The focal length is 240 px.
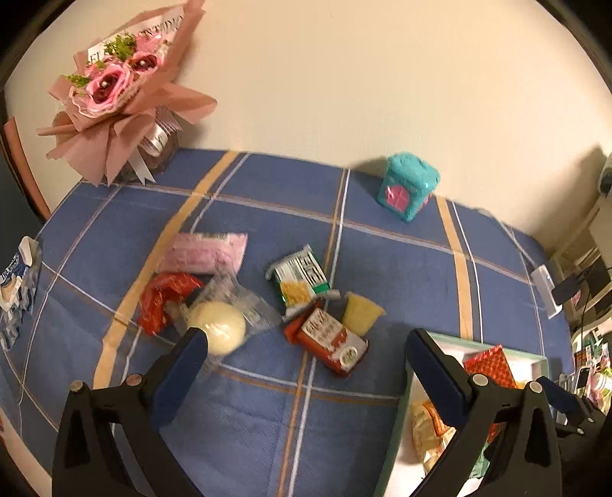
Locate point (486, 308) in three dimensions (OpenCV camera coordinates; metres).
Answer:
(0.280, 0.071, 0.277)

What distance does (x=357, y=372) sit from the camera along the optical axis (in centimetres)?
22.2

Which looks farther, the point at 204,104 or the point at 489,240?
the point at 489,240

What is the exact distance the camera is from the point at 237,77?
1.022 ft

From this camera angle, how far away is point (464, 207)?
41.5 centimetres

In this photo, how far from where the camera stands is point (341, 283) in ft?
0.913

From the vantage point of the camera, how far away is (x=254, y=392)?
0.658ft

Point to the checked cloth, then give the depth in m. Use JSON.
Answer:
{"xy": [402, 275], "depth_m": 0.294}

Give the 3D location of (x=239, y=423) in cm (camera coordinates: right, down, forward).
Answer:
(-6.2, 15.4, 18.0)

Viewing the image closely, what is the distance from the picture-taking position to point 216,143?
0.422m

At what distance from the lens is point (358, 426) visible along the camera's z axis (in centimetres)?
18.8

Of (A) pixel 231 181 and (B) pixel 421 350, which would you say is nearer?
(B) pixel 421 350

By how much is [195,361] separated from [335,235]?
0.261 metres

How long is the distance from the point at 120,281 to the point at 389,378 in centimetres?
35.3

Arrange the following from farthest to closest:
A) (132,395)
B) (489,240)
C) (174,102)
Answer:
1. (489,240)
2. (174,102)
3. (132,395)

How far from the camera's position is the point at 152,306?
19.5cm

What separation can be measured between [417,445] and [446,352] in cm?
12.0

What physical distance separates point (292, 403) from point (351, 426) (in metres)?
0.064
